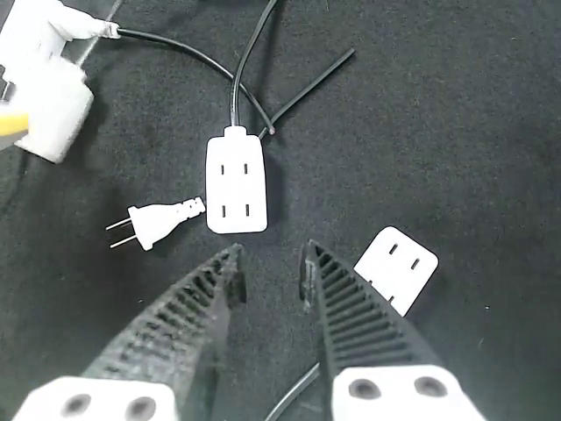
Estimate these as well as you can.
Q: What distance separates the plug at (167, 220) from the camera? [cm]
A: About 21.1 centimetres.
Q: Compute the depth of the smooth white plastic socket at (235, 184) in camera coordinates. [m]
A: Estimated at 0.200 metres.
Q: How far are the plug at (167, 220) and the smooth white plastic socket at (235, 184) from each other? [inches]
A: ~1.7 inches
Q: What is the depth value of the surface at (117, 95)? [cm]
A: The camera is 24.0 centimetres from the surface at (117, 95).
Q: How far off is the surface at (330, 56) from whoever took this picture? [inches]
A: That's 9.1 inches.
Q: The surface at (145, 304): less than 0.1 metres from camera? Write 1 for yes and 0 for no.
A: 0
